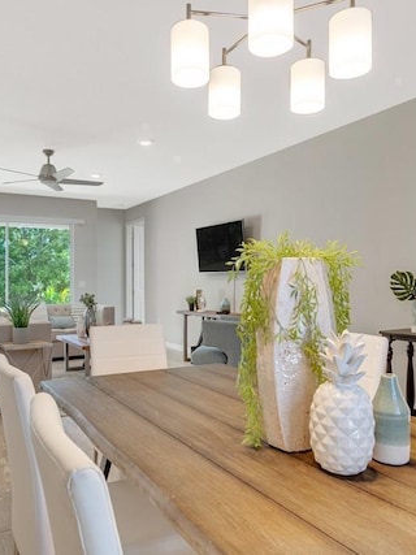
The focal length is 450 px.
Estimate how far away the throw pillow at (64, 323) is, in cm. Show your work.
Endpoints: (50, 322), (75, 321)
Actual size: about 38.6 cm
Size in the image = sqrt((75 - 50)^2 + (322 - 321)^2) = 25 px
Distance from the camera = focal length * actual size / size in the image = 450 * 38.6 / 25 = 694.8 cm
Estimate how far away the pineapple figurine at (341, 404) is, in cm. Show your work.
Endpoints: (345, 330), (345, 476)
Actual size: about 32.2 cm
Size in the image = 476 - 330 = 146 px
Distance from the camera = focal length * actual size / size in the image = 450 * 32.2 / 146 = 99.2 cm
